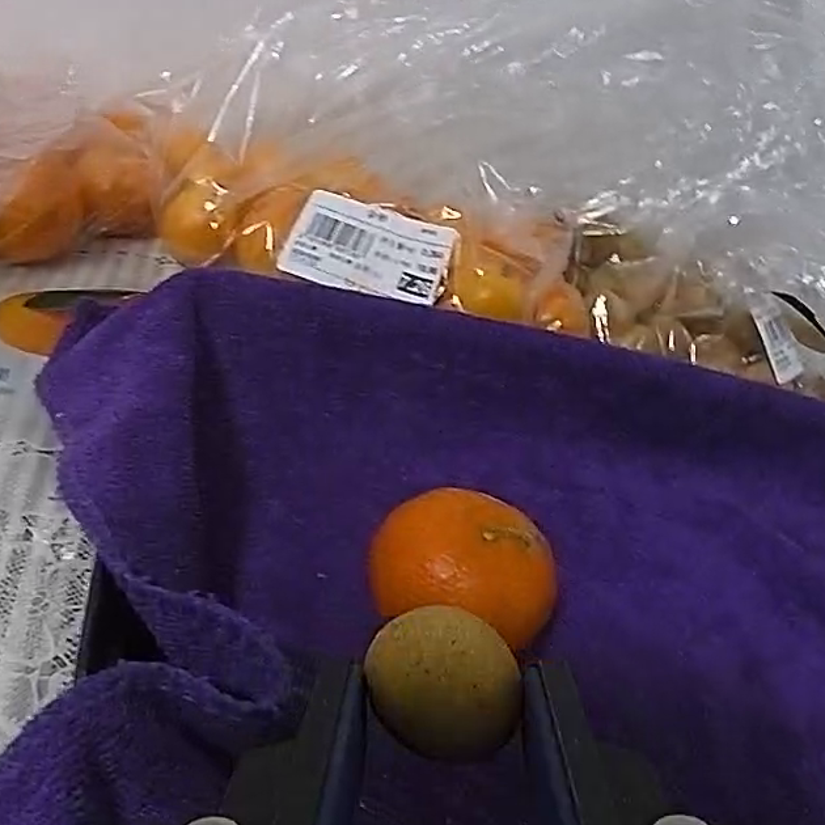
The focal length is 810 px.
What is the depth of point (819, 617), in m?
0.23
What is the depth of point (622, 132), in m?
0.32
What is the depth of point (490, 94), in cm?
30.7
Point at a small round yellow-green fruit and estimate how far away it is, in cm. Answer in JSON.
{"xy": [443, 680], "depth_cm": 11.5}
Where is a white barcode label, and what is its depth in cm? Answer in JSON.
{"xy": [371, 252], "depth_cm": 28.2}
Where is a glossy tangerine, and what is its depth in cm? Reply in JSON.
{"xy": [462, 568], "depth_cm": 16.5}
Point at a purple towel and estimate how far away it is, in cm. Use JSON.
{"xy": [718, 474], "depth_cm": 26.9}
